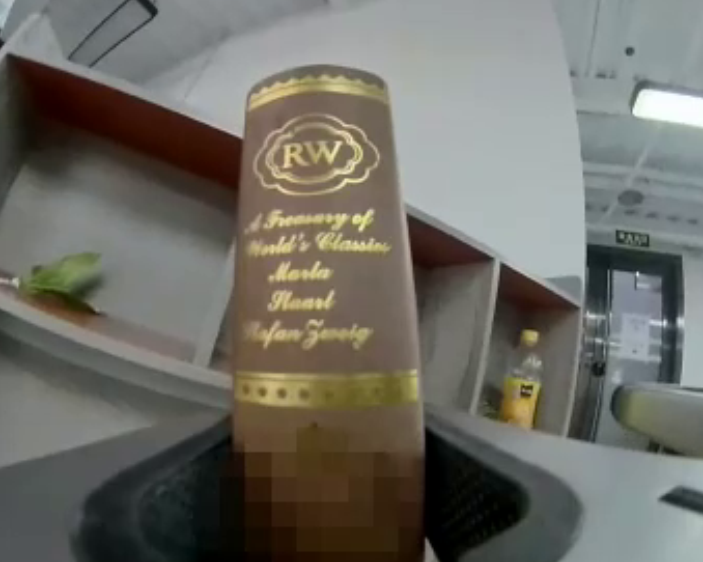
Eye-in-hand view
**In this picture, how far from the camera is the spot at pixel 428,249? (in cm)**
42.6 centimeters

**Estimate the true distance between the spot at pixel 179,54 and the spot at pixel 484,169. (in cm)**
252.4 centimeters

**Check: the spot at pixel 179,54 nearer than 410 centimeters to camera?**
Yes

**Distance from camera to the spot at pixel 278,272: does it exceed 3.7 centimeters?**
Yes

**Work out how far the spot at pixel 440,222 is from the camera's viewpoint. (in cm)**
35.7 centimeters

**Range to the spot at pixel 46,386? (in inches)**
10.4 inches

